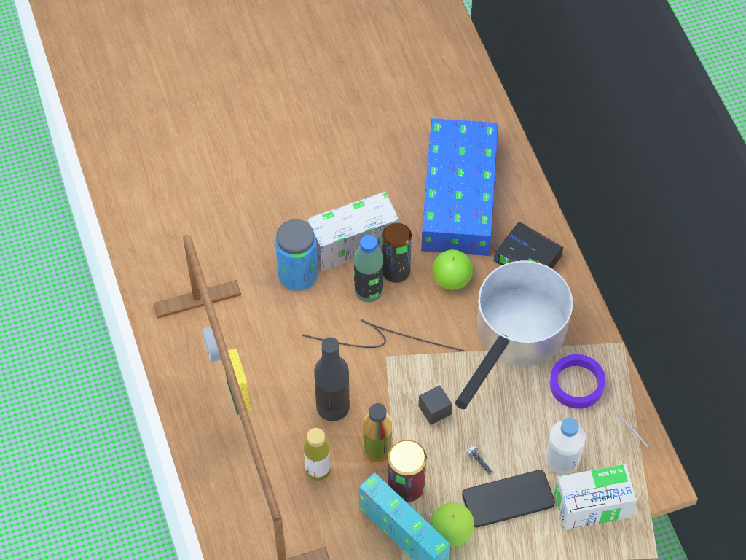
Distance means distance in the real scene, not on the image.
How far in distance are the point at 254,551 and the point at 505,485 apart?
1.480 ft

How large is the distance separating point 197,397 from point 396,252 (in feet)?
1.460

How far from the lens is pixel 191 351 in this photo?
325.2 cm

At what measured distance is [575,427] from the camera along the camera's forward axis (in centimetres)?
302.3

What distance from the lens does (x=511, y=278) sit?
10.757 feet

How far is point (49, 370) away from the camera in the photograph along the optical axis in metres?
4.278

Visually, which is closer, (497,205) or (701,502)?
(497,205)

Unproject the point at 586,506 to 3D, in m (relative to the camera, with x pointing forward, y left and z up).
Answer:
(3.014, -0.362, -0.384)

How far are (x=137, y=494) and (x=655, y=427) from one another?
142.8cm

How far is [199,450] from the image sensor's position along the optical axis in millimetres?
3150

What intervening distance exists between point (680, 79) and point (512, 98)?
1.135m

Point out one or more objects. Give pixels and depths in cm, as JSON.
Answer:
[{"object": "block", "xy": [435, 405], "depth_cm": 314.6}]

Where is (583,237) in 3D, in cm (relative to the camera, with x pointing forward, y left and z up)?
(410.3, -48.5, 9.8)

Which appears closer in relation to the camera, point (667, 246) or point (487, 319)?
point (487, 319)

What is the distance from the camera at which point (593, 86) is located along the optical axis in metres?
3.721

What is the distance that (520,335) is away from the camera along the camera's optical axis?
326.3cm

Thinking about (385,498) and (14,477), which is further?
(14,477)

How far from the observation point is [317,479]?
3.117 m
